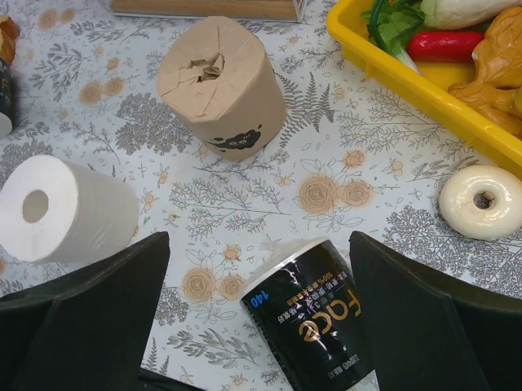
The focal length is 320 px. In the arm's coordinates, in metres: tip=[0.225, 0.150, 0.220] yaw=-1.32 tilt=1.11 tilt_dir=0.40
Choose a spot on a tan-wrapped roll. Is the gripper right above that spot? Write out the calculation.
Tan-wrapped roll: at (216, 79)
Spot straight below the gripper: (298, 252)
Offset right in the image ≈ -0.068 m
Offset up in the image ≈ 0.154 m
Image right, in the arm's axes = (cos(yaw), sin(yaw)) = (cos(-1.32), sin(-1.32)) = (0.248, -0.969)
Image up, in the arm's axes = (-sin(yaw), cos(yaw)) = (0.969, 0.248)
Move = offset right × image right + offset up × image up = -0.068 × (0.248, -0.969) + 0.154 × (0.969, 0.248) = (0.132, 0.104) m
Target = tip + move = (0.225, 0.150) + (0.132, 0.104) = (0.357, 0.254) m
Distance to move = √(0.132² + 0.104²) = 0.168 m
Lined up (within 0.02 m)? 0.168 ≥ 0.02, so no
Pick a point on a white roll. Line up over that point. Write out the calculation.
White roll: at (66, 212)
Spot straight below the gripper: (298, 252)
Offset right in the image ≈ -0.227 m
Offset up in the image ≈ 0.041 m
Image right, in the arm's axes = (cos(yaw), sin(yaw)) = (cos(-1.32), sin(-1.32)) = (0.248, -0.969)
Image up, in the arm's axes = (-sin(yaw), cos(yaw)) = (0.969, 0.248)
Move = offset right × image right + offset up × image up = -0.227 × (0.248, -0.969) + 0.041 × (0.969, 0.248) = (-0.017, 0.230) m
Target = tip + move = (0.225, 0.150) + (-0.017, 0.230) = (0.208, 0.380) m
Distance to move = √((-0.017)² + 0.230²) = 0.231 m
Already lined up (within 0.02 m)? 0.231 ≥ 0.02, so no
